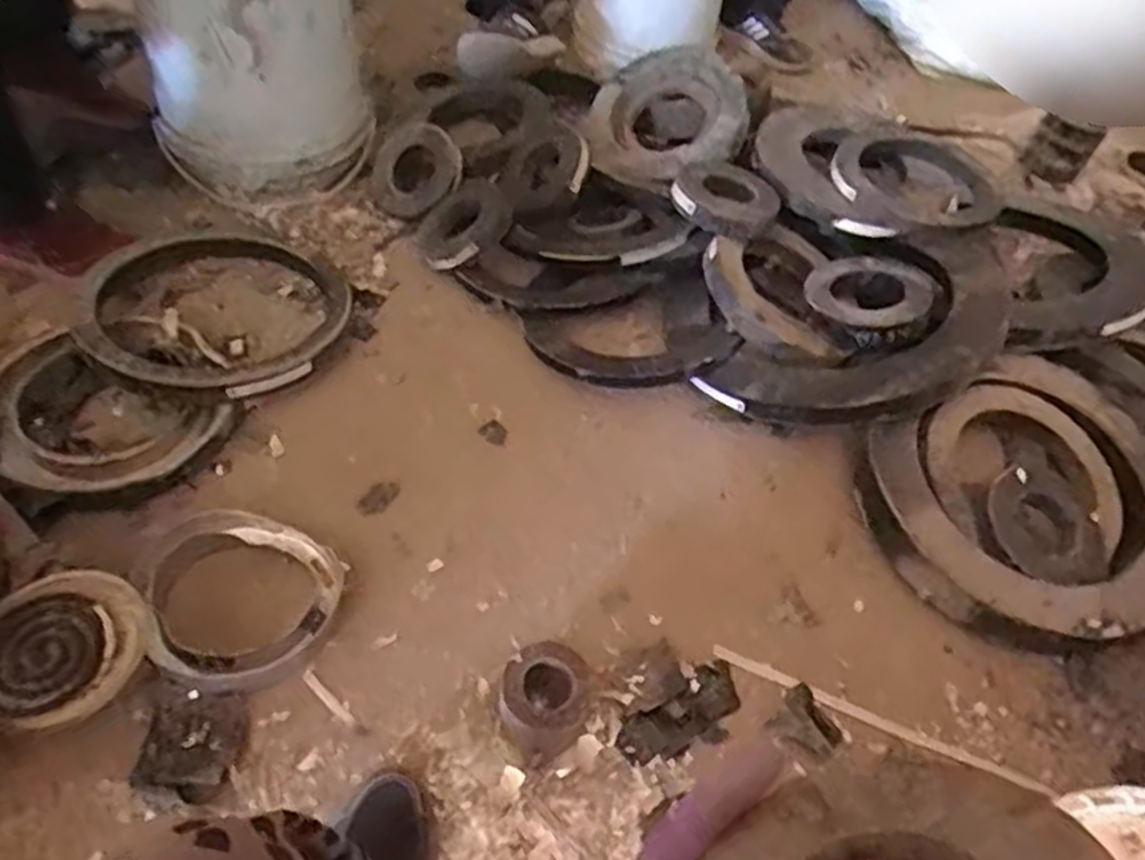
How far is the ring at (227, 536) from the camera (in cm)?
87.8
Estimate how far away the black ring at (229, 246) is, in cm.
108.7
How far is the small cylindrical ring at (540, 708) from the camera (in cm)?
81.1
